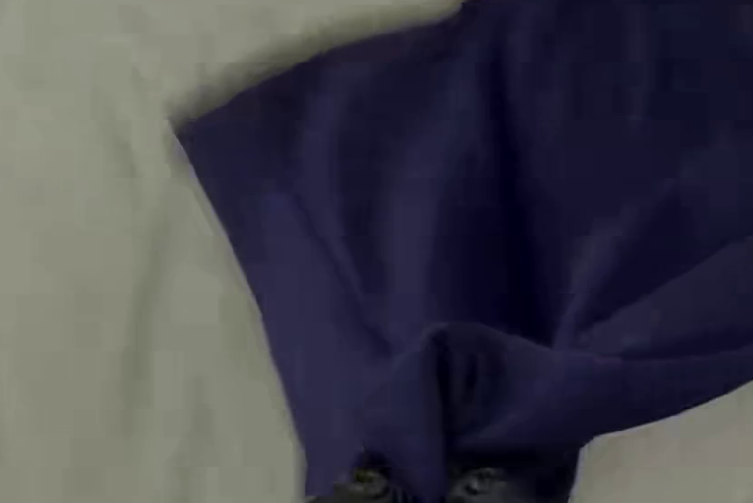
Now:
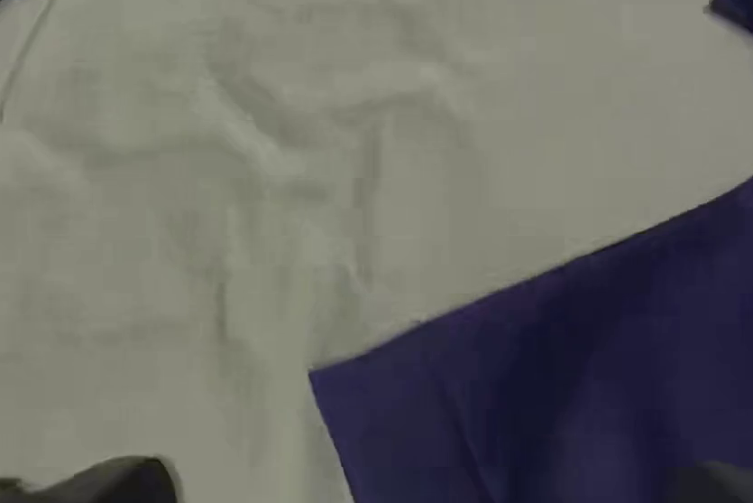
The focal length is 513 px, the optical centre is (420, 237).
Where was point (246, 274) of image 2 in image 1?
[138, 118]
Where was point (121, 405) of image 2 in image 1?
[60, 204]
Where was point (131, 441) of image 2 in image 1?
[65, 220]
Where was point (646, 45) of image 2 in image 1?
out of view
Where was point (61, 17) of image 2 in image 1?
[6, 14]
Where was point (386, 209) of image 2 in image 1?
[222, 69]
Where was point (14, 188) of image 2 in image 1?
out of view
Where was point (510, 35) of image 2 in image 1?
out of view
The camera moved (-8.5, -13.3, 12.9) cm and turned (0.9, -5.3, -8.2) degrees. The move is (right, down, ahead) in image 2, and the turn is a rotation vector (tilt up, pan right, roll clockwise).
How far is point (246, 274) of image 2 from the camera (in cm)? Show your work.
In image 1: (138, 118)
Lens distortion: too large to triangulate
Depth ≈ 24.3 cm
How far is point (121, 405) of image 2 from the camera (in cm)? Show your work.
In image 1: (60, 204)
Lens distortion: too large to triangulate
Depth ≈ 20.7 cm
